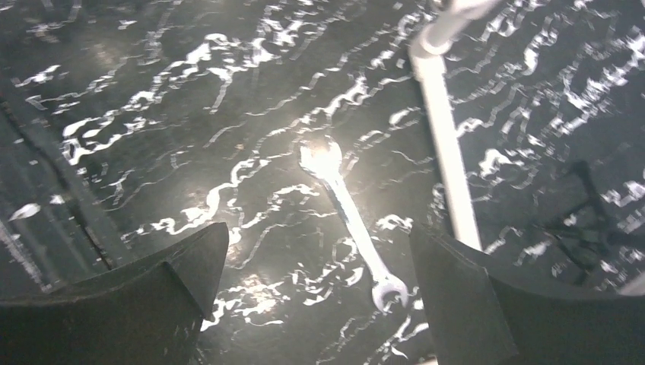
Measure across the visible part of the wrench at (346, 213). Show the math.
Physical size ≈ 18.5 cm
Edge pixels: (317, 151), (386, 294)
Size in the image = √((386 - 317)² + (294 - 151)²) = 159 px
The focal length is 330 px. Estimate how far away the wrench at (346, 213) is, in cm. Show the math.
Distance = focal length × physical size / size in the image = 330 × 18.5 / 159 = 38.4 cm
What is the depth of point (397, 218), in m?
0.39
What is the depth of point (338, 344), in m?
0.39
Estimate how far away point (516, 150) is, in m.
0.41
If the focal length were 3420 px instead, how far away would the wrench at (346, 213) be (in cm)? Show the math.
Distance = focal length × physical size / size in the image = 3420 × 18.5 / 159 = 397.9 cm
